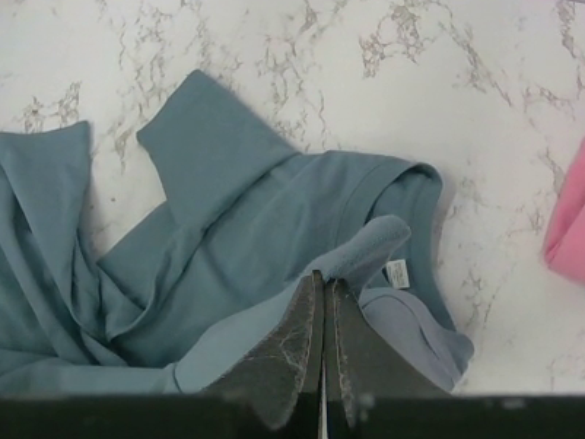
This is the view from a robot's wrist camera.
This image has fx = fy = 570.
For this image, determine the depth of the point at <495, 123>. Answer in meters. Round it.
It's about 0.53 m away.

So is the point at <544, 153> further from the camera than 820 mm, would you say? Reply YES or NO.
NO.

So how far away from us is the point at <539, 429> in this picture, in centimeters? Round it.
3 cm, roughly.

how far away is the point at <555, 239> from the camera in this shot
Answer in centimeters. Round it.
47 cm, roughly.

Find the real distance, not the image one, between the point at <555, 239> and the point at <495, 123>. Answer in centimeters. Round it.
The distance is about 13 cm.

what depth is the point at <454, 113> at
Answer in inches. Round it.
The camera is 21 in from the point at <454, 113>.

